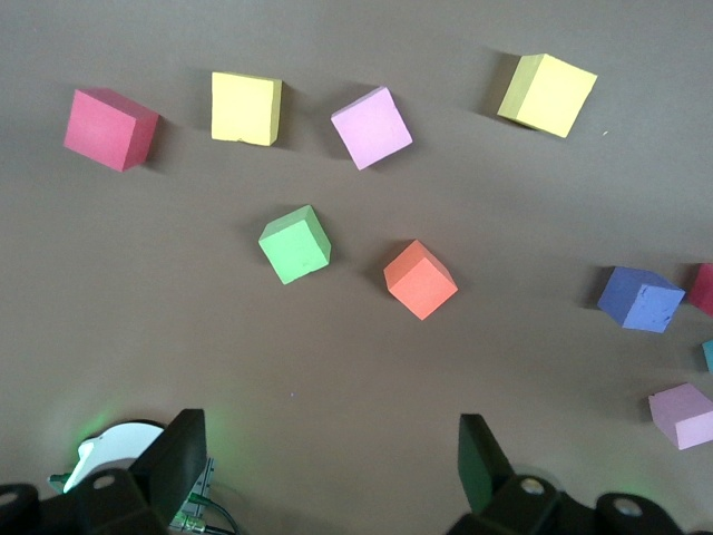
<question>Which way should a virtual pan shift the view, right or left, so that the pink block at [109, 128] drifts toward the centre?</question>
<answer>Left.</answer>
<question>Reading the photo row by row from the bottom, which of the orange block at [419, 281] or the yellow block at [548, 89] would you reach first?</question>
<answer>The orange block.</answer>
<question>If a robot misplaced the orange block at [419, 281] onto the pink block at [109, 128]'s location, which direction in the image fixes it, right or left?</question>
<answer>Right.</answer>
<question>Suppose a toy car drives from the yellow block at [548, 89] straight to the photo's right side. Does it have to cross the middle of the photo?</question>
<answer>No.</answer>
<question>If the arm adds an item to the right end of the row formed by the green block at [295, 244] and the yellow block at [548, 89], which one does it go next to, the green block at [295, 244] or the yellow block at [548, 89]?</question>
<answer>The yellow block.</answer>
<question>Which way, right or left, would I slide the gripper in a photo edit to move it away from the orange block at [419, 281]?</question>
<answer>Left.</answer>
